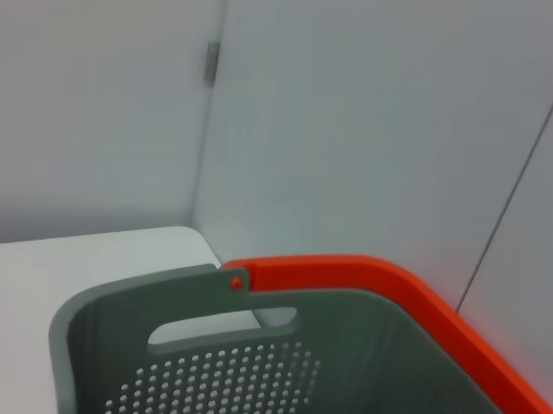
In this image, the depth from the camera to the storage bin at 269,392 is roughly 50.7 cm.
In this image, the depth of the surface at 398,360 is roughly 49.4 cm.
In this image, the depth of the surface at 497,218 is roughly 42.2 cm.
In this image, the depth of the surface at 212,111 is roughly 76.8 cm.
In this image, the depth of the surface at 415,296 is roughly 47.2 cm.
